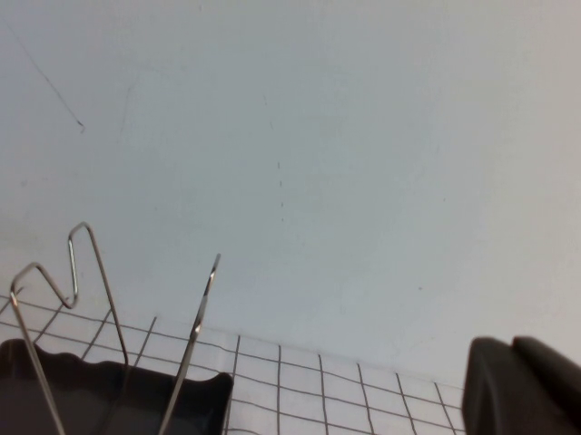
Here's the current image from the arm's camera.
Operator: Does the gap between the lens and the point located at (91, 399) exceed 270 mm?
Robot: Yes
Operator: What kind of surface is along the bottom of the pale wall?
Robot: White tiles with dark grout lines.
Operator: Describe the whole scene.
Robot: A plain, pale wall with a few small marks fills most of the view, with rows of white tiles below it. At the lower left, thin metal rods, some of them bent, stick up in front of a black object. A dark, blurry shape is at the lower right edge.
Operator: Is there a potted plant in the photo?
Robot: No, there isn't.
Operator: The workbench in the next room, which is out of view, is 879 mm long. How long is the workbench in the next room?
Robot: The workbench in the next room is 879 mm long.
